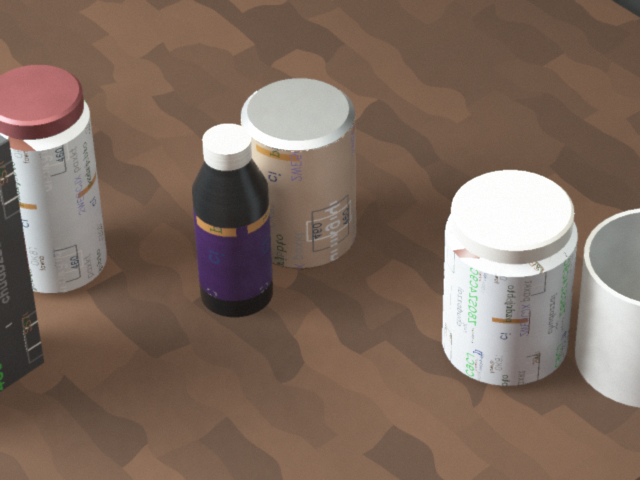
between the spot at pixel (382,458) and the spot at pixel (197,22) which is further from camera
the spot at pixel (197,22)
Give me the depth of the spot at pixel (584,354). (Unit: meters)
1.24 m
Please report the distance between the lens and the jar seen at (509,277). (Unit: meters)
1.18 m
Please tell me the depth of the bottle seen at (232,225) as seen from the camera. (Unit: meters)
1.24 m
